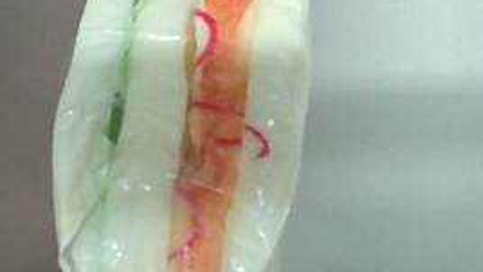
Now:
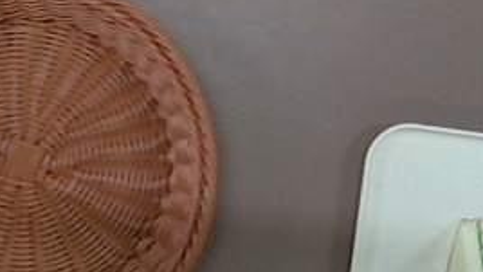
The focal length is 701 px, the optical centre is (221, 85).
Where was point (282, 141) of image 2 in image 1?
out of view
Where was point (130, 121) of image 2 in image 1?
out of view
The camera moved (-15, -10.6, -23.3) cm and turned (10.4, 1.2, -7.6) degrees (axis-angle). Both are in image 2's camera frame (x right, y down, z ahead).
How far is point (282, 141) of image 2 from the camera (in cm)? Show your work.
Same point in image 1: out of view, so can't triangulate
Depth by eye ≈ 54.9 cm
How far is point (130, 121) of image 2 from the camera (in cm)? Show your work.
Same point in image 1: out of view, so can't triangulate
Depth by eye ≈ 53.4 cm
